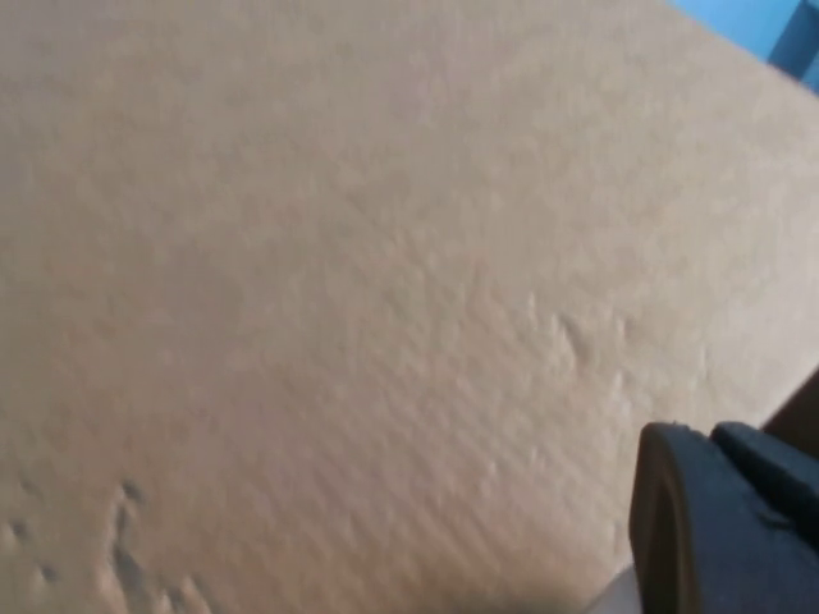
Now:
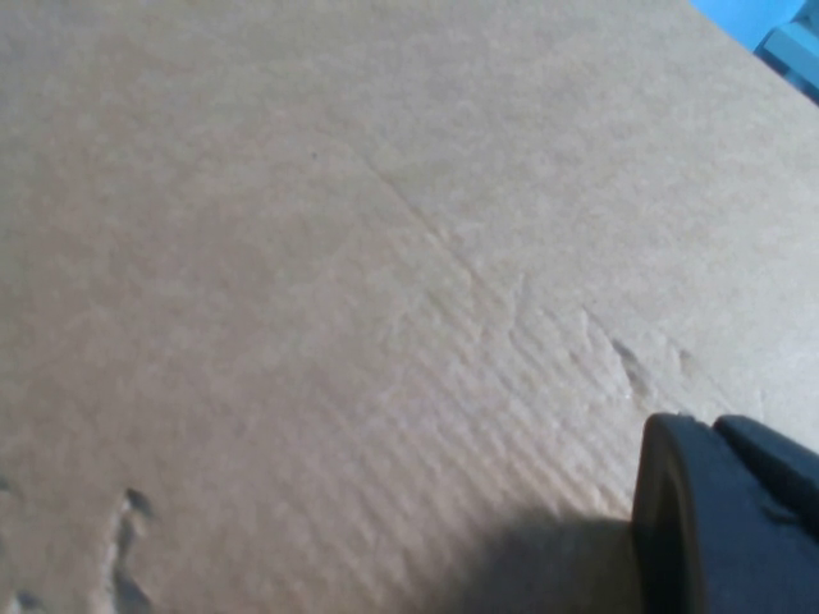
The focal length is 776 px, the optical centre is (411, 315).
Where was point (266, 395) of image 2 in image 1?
[237, 396]
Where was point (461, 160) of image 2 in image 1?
[417, 173]
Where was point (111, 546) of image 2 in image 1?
[111, 528]
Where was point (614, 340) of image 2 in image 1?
[560, 317]
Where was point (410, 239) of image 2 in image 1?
[367, 250]
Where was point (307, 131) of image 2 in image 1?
[275, 166]
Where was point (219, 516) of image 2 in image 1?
[196, 496]
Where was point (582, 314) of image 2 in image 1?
[530, 295]
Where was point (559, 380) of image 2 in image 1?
[505, 358]
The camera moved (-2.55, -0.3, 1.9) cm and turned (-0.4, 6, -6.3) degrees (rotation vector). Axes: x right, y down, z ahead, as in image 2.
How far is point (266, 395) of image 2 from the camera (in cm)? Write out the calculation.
In image 1: (237, 396)
Lens distortion: small
Corrected for the turn = (237, 396) rotated by (0.4, -6, 6.3) degrees = (142, 368)
Disparity in x = 142 - 266 = -124 px
Pixels from centre = 142 - 411 = -269 px
Depth = (focal length × move right - pixels from centre × move ahead) / disparity = (776 × (-2.55) - (-269) × 1.9) / (-124) = (-1978.8 - (-511.1)) / (-124) = -1467.7 / (-124) = 11.8 cm
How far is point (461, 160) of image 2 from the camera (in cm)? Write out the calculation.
In image 1: (417, 173)
Lens distortion: small
Corrected for the turn = (417, 173) rotated by (0.4, -6, 6.3) degrees = (352, 164)
Disparity in x = 352 - 461 = -109 px
Pixels from centre = 352 - 411 = -59 px
Depth = (focal length × move right - pixels from centre × move ahead) / disparity = (776 × (-2.55) - (-59) × 1.9) / (-109) = (-1978.8 - (-112.1)) / (-109) = -1866.7 / (-109) = 17.1 cm
